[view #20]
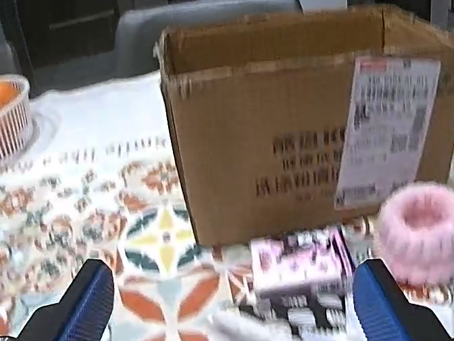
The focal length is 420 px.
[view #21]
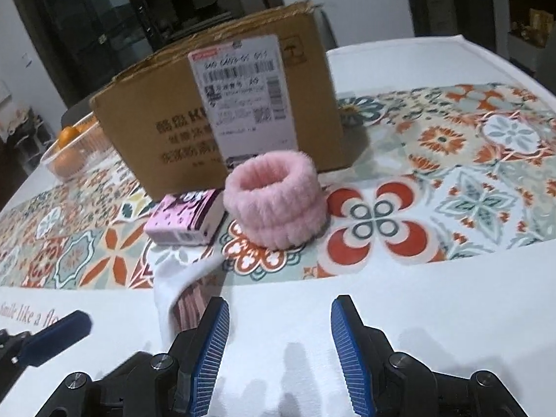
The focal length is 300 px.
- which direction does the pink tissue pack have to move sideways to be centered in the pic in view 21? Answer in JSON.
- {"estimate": "right"}
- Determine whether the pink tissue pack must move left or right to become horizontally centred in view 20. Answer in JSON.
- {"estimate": "left"}
